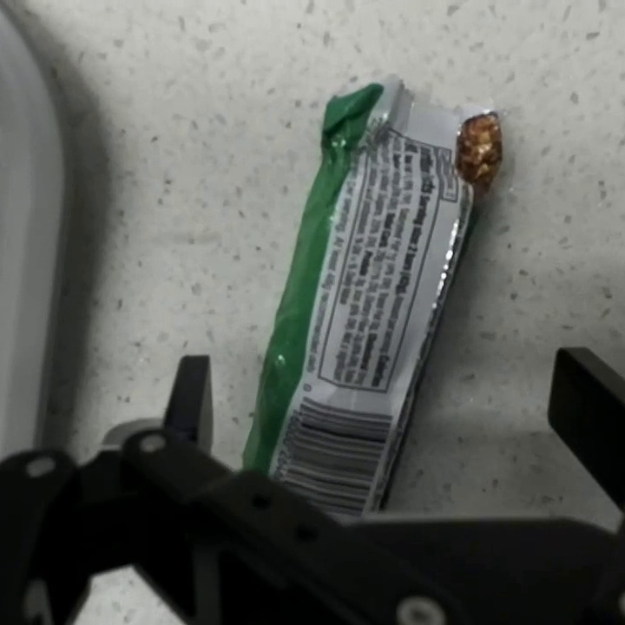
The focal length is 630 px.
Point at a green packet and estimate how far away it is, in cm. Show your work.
Location: (390, 200)
Edge pixels: (290, 270), (437, 320)
Size in pixels = sqrt((437 - 290)**2 + (320 - 270)**2) = 155 px
Actual size ~ 3.9 cm
Distance = focal length * actual size / size in pixels = 630 * 3.9 / 155 = 15.9 cm
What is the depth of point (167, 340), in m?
0.185
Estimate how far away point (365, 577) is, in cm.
7.4
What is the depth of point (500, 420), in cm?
19.0
